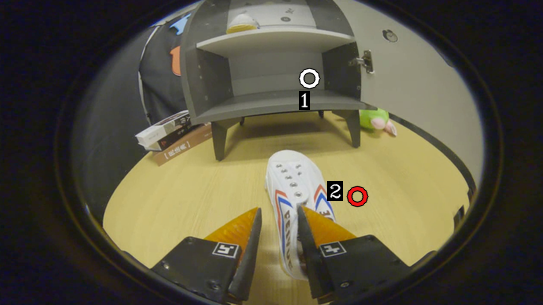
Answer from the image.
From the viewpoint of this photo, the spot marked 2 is 17.6 centimeters away.
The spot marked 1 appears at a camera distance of 41.3 centimeters.
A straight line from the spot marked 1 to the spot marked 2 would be 44.3 centimeters long.
